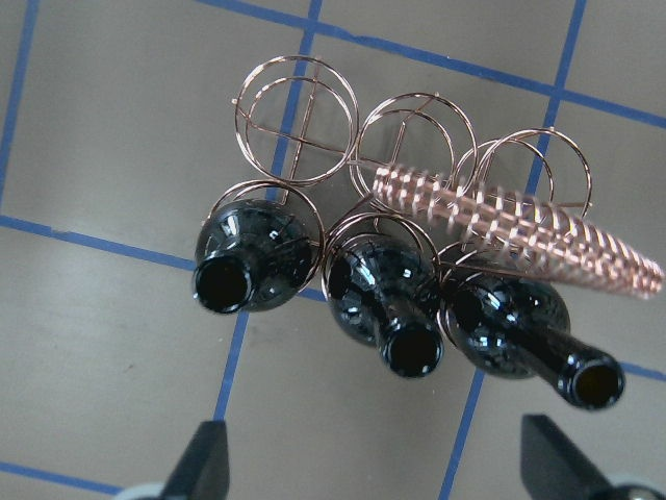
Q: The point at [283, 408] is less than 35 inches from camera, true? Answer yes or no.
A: Yes
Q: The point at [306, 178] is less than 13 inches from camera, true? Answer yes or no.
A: No
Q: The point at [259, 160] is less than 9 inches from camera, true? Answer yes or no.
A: No
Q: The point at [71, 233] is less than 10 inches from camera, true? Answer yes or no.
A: No
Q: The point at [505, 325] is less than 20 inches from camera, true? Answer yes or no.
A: Yes
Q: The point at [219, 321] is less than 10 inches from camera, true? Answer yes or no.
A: No
